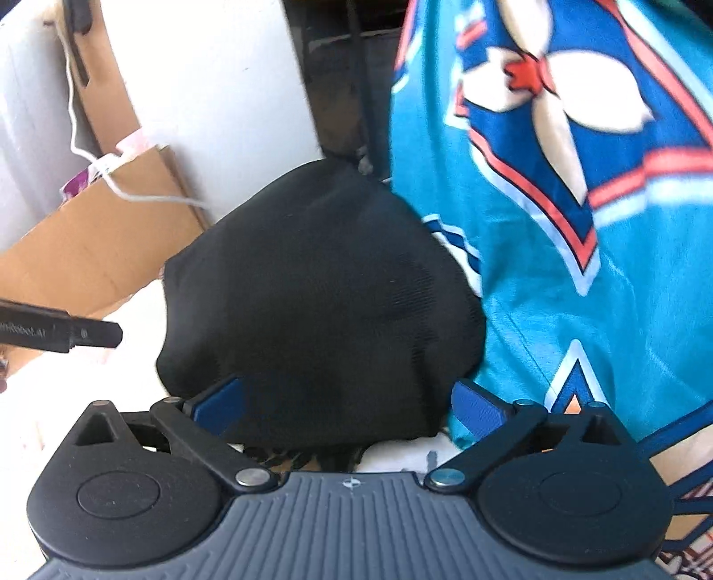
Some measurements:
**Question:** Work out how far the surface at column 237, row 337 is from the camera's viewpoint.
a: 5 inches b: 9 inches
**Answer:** b: 9 inches

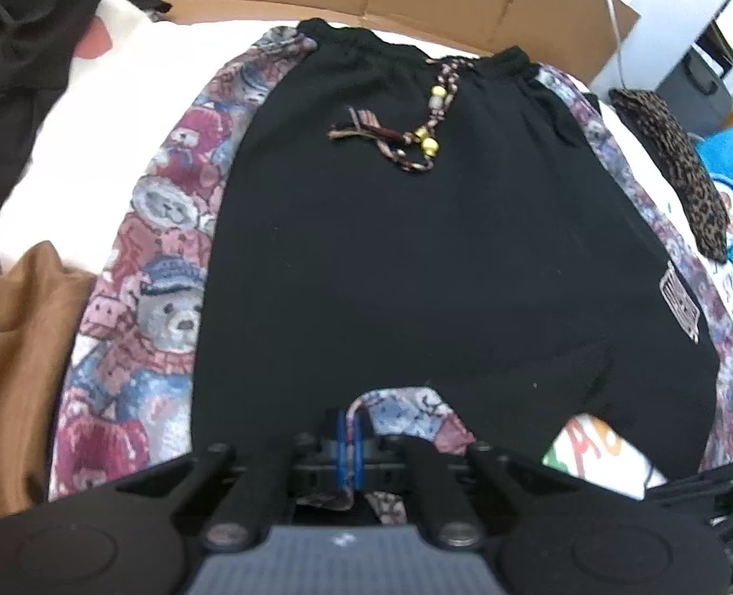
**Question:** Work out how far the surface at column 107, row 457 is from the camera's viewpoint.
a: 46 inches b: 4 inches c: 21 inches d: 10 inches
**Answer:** b: 4 inches

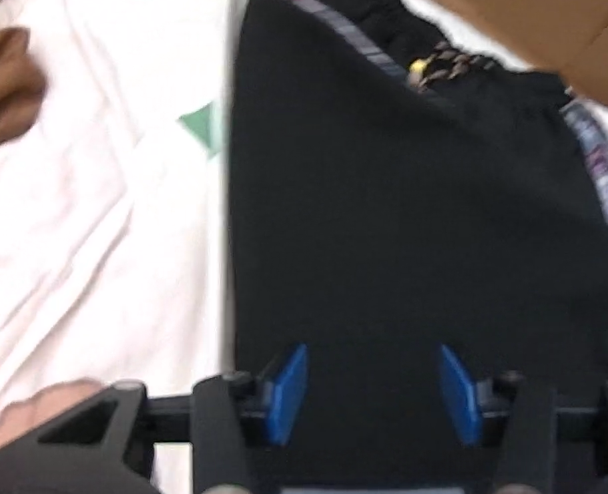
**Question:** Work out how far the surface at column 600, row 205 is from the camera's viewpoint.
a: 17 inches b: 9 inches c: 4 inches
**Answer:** a: 17 inches

